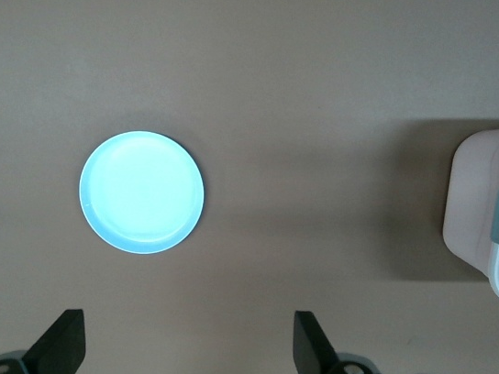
[INFO] end effector centering move for the blue plate at [141, 192]: 96 mm to the left, then 35 mm up
[INFO] forward gap from the jaw tips along the gripper's pointing direction to the blue plate at [141, 192]: 383 mm
